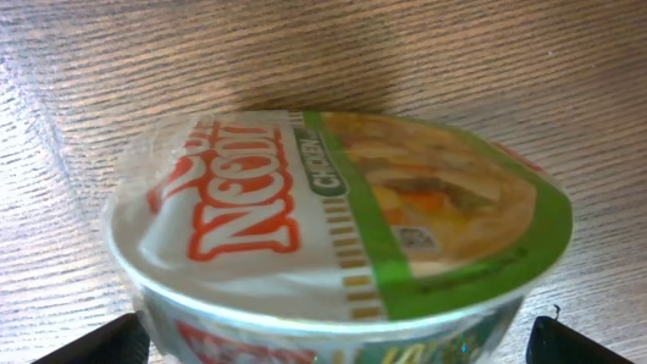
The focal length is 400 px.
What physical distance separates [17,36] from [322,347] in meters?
0.12

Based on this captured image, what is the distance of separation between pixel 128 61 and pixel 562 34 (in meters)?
0.14

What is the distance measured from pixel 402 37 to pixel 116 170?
10.2cm

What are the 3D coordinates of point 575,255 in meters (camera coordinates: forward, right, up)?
(0.165, 0.109, -0.032)

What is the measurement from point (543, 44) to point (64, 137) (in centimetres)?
16.1

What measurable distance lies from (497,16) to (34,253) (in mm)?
174

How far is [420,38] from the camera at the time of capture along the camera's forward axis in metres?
0.13

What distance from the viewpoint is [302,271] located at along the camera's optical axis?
0.06m

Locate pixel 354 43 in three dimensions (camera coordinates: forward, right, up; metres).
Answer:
(0.127, 0.010, 0.044)

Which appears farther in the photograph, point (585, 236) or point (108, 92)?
point (585, 236)

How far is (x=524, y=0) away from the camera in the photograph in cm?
12.9

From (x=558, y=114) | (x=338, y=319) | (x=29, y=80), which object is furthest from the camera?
(x=558, y=114)

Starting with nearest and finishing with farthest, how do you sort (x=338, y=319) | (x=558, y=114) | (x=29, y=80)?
(x=338, y=319) < (x=29, y=80) < (x=558, y=114)

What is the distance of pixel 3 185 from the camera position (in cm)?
12.7

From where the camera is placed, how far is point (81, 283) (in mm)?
141

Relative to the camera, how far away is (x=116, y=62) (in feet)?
0.40

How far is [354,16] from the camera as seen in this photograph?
0.12m

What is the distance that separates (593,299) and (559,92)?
0.331 feet

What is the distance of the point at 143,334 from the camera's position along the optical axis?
9.4 cm

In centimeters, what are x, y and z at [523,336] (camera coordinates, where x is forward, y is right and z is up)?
(17.8, 9.3, -7.2)

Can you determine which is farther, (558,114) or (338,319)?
(558,114)

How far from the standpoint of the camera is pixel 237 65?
0.409ft

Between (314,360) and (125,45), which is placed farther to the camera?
(125,45)
